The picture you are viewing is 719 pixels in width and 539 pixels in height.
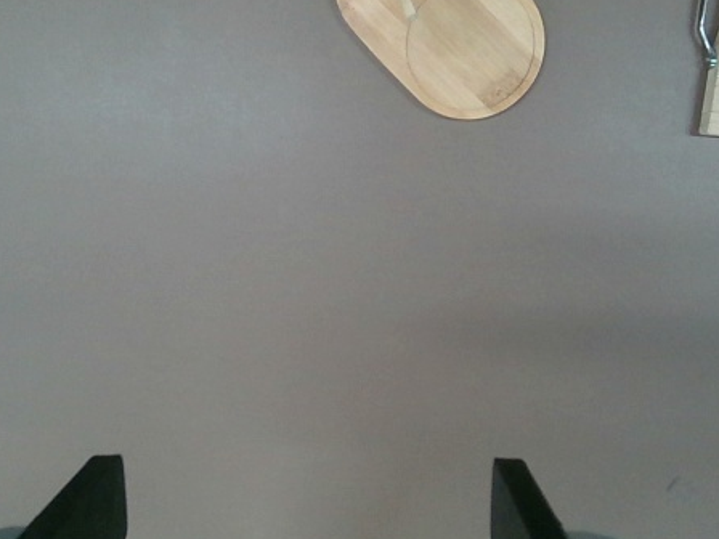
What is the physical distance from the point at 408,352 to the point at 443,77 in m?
0.273

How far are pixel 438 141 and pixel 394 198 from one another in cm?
7.0

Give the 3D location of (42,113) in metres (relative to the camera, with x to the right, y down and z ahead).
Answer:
(-0.318, -0.157, 0.611)

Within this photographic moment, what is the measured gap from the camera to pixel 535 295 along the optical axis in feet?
2.059

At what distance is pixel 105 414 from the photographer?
66.6cm

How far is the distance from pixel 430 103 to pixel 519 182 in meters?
0.115

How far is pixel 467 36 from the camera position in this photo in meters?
0.577

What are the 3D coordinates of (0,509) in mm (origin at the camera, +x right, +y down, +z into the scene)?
(-404, 270, 691)

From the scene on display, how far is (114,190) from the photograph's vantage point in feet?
2.043

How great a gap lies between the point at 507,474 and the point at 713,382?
23.49 inches

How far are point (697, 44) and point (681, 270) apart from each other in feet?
0.706

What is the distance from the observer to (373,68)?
0.594 metres

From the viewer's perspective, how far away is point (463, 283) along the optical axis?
628mm

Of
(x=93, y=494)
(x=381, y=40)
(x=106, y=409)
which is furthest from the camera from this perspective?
(x=106, y=409)

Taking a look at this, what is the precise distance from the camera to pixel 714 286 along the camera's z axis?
2.034 feet

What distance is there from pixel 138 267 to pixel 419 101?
328mm

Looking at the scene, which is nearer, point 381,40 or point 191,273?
point 381,40

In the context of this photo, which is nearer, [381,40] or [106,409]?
[381,40]

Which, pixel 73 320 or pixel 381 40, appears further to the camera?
pixel 73 320

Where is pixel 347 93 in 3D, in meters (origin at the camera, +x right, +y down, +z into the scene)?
(-0.012, -0.170, 0.599)

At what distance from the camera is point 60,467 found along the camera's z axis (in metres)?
0.679

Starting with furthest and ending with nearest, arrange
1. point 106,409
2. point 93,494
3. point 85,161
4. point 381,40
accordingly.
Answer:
1. point 106,409
2. point 85,161
3. point 381,40
4. point 93,494

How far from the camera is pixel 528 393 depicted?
64.6 centimetres
